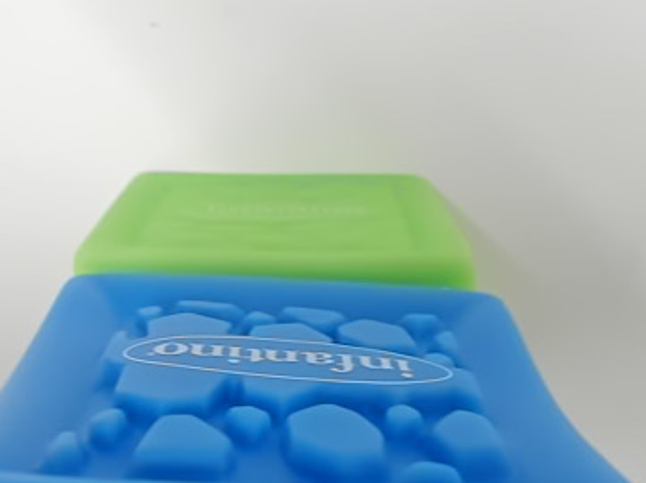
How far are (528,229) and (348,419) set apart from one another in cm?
9.8

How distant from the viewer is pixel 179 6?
15.7cm

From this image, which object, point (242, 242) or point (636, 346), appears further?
point (636, 346)

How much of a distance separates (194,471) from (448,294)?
0.155 ft

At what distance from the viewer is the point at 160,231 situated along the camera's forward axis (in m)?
0.128

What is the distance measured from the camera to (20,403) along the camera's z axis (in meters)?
0.081

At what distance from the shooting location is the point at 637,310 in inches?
6.86

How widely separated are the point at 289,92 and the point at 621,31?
59mm

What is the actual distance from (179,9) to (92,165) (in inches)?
1.26

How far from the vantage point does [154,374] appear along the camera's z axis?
8.5 cm

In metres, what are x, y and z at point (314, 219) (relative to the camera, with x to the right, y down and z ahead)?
(-0.001, -0.003, 0.139)

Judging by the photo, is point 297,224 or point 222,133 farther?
point 222,133

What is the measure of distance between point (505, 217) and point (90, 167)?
77mm

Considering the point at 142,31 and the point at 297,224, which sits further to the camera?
the point at 142,31

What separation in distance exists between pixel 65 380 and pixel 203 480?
20 millimetres

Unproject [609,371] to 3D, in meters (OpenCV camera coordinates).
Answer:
(0.055, 0.025, 0.177)

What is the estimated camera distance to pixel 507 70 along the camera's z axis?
0.162 m

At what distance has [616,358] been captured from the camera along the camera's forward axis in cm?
17.7

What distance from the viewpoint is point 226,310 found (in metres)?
0.102

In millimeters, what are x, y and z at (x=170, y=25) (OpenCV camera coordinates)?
(-27, -38, 158)

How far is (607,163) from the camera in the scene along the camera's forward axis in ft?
0.548
